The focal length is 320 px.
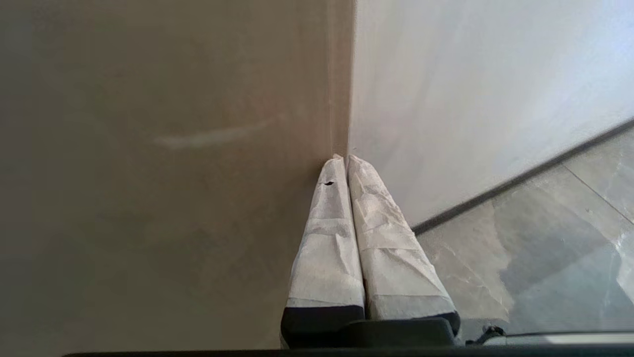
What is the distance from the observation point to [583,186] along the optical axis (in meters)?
0.889

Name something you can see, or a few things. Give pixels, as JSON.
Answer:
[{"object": "brown door panel", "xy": [173, 173]}]

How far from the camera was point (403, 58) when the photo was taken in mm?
338

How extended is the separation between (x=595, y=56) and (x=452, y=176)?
297 millimetres

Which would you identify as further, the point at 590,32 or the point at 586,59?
the point at 586,59

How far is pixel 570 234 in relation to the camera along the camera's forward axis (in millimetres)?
813

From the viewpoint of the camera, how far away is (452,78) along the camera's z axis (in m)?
0.403

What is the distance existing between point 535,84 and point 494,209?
43.4 centimetres

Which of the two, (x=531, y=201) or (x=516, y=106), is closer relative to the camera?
(x=516, y=106)

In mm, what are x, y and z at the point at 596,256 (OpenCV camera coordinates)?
(672, 178, 777)

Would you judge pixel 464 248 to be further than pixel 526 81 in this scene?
Yes

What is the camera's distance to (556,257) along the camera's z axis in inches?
30.74

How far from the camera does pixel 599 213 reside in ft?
2.761

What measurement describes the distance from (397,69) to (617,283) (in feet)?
2.627

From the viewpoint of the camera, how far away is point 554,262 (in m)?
0.773

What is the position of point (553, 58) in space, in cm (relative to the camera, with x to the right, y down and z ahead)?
(34.9, -18.4, 47.7)

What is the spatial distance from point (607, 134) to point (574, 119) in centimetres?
37.6

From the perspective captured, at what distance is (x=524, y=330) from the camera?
686 mm
